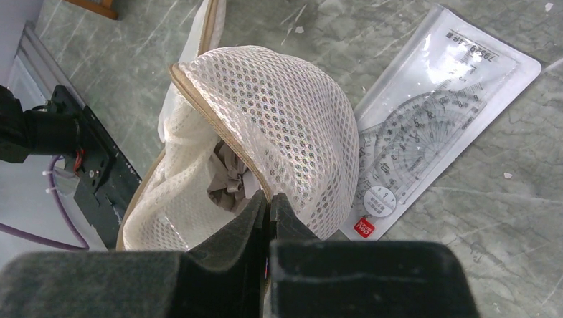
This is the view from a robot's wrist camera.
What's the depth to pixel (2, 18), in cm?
about 56.0cm
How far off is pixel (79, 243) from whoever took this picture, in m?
about 0.467m
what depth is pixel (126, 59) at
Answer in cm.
about 42.2cm
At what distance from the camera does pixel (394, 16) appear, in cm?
about 24.0cm
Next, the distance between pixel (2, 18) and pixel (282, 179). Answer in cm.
about 69.4cm
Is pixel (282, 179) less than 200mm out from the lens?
yes
